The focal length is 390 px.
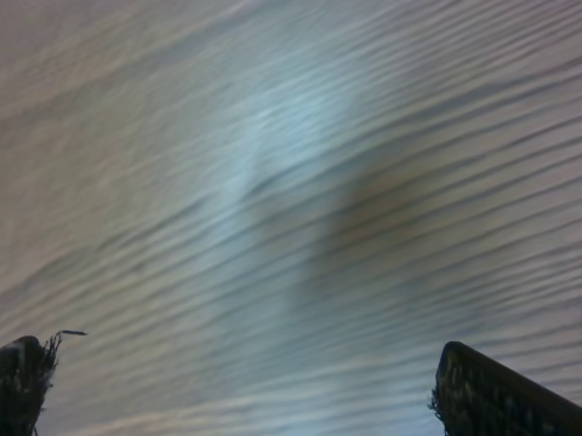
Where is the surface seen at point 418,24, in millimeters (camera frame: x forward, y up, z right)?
(203, 97, 63)

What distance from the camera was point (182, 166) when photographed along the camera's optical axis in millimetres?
226

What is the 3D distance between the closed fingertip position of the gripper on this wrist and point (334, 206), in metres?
0.138

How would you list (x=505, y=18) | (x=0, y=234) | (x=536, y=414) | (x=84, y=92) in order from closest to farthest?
(x=536, y=414)
(x=505, y=18)
(x=84, y=92)
(x=0, y=234)

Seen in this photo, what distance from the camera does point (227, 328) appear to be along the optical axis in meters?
0.240

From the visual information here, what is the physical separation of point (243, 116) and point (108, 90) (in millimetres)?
84

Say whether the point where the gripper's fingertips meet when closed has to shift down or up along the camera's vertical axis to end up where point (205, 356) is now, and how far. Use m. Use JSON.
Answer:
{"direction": "down", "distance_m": 0.053}

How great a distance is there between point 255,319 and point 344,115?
12.8 centimetres

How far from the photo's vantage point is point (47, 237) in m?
0.243

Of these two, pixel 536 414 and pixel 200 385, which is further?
pixel 200 385

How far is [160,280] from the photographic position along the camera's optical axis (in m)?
0.239

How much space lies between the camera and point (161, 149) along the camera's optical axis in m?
0.226

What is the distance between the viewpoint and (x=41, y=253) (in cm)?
24.5

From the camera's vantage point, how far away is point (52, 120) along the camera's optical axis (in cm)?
23.0

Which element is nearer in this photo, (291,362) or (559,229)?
(559,229)

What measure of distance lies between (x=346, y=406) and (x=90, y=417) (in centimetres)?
17.6

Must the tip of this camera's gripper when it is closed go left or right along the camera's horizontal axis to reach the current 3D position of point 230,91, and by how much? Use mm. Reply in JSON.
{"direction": "left", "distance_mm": 23}

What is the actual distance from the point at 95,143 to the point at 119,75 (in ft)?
0.143

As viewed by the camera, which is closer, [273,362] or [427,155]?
[427,155]

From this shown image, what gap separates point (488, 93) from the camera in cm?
20.5

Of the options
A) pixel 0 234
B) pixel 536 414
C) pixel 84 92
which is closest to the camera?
pixel 536 414

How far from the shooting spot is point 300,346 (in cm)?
23.7

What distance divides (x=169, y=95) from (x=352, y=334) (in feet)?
0.572

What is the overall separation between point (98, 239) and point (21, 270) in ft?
0.216

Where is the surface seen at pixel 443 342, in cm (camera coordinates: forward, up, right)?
(22.8, -6.9, 8.3)

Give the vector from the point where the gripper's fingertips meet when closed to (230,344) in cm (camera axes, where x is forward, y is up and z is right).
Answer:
(14.7, -4.4, -2.7)

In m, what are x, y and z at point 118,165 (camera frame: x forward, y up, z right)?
(0.230, 0.032, -0.106)
